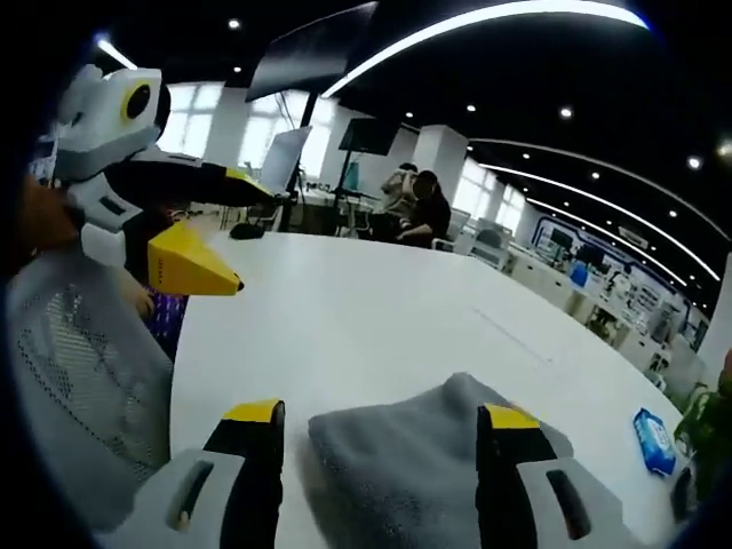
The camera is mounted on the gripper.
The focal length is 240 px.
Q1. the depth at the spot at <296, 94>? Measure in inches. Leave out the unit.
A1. 114.1

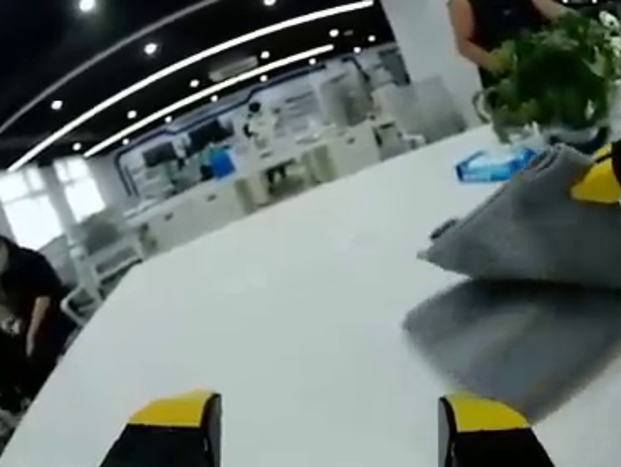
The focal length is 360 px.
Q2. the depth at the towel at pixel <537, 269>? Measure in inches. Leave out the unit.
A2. 10.8

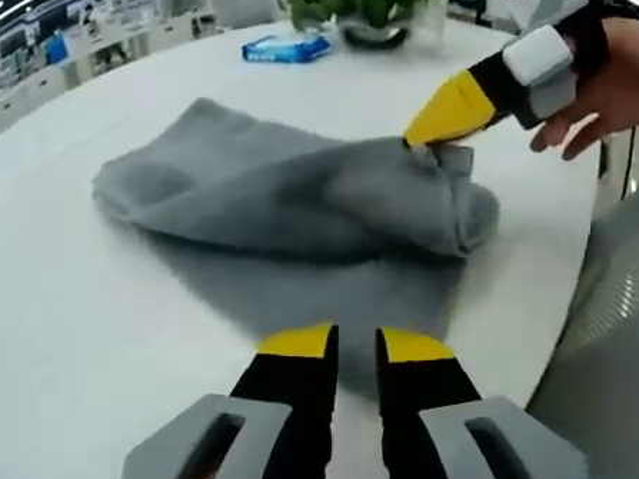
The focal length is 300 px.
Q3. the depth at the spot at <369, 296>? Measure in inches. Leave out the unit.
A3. 6.6

